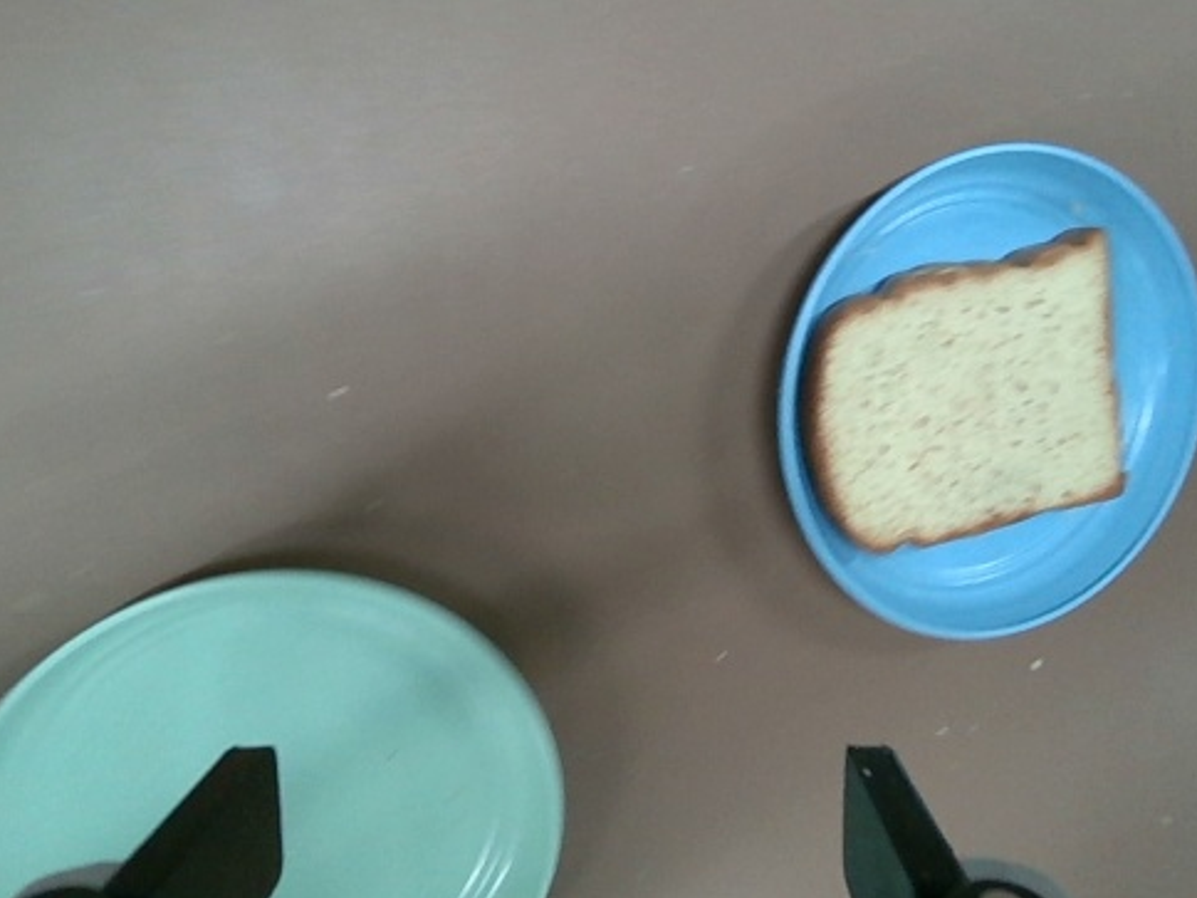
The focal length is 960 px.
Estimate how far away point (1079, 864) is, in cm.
46.7
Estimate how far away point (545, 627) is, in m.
0.370
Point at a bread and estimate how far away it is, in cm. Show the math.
Location: (960, 392)
Endpoints: (937, 267), (1001, 526)
Size in pixels = √((1001 - 937)² + (526 - 267)²) = 267 px
True size ≈ 11.1 cm
Depth = focal length × true size / size in pixels = 960 × 11.1 / 267 = 39.9 cm
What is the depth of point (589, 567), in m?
0.371
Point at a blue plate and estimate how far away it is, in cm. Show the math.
Location: (978, 206)
Endpoints: (881, 615), (1106, 166)
Size in pixels = √((1106 - 881)² + (615 - 166)²) = 502 px
True size ≈ 20.4 cm
Depth = focal length × true size / size in pixels = 960 × 20.4 / 502 = 39.0 cm
